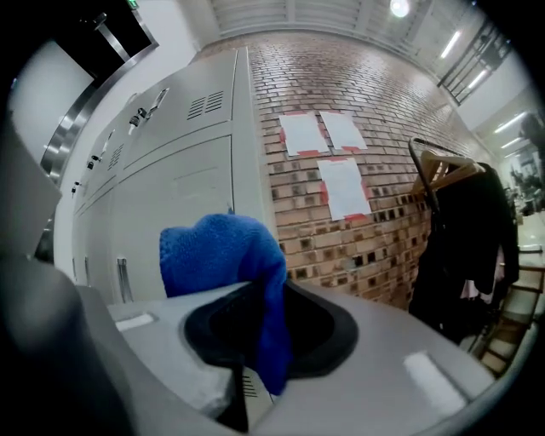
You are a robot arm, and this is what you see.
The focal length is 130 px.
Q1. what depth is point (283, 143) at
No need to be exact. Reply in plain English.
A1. From where the picture was taken, point (283, 143) is about 618 mm away.

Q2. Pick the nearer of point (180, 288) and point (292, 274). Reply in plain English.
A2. The nearer to the camera, of point (180, 288) and point (292, 274), is point (180, 288).

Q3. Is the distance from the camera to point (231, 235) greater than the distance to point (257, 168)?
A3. No

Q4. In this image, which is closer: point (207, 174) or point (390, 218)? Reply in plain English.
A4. Between point (390, 218) and point (207, 174), the nearer to the camera turns out to be point (207, 174).

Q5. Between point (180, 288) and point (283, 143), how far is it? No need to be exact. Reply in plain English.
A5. From point (283, 143) to point (180, 288) it is 708 mm.

